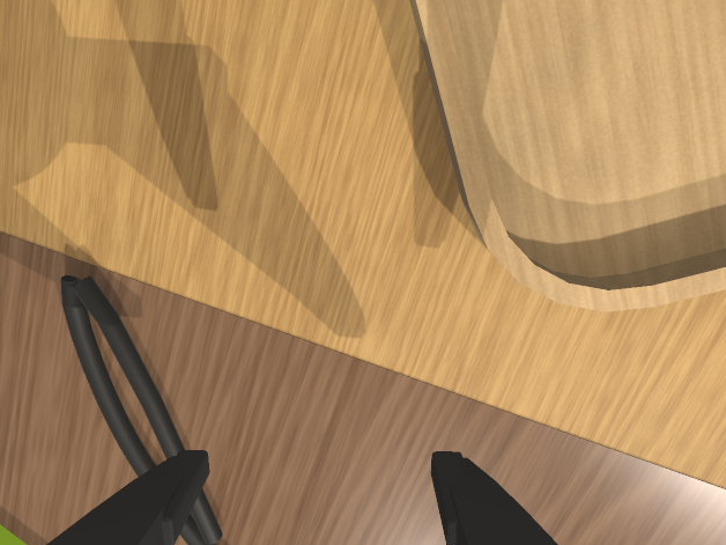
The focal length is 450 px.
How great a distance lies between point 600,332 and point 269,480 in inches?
4.59

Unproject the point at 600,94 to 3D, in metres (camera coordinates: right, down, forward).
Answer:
(0.059, -0.044, 0.112)

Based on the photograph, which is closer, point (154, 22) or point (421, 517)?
point (154, 22)

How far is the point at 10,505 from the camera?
0.17 metres

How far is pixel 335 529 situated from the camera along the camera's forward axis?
15.7 centimetres

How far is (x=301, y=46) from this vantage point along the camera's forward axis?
0.12 meters

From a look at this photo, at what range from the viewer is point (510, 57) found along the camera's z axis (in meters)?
0.11

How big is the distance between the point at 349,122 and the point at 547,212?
0.06 metres

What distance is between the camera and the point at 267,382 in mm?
144

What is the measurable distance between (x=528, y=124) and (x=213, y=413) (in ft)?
0.42

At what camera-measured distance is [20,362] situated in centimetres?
15.1

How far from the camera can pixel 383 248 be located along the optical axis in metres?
0.13

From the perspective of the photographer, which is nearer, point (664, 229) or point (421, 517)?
point (664, 229)

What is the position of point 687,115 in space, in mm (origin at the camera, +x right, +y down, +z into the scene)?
(80, -39, 112)

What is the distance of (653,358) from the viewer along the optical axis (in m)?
0.13

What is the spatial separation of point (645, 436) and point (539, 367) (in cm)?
4.0

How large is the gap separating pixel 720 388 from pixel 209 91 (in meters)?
0.17

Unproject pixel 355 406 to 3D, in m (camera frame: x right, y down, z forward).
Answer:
(-0.002, 0.043, 0.144)

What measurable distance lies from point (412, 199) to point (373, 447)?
81mm

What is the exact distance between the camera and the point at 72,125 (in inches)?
5.09
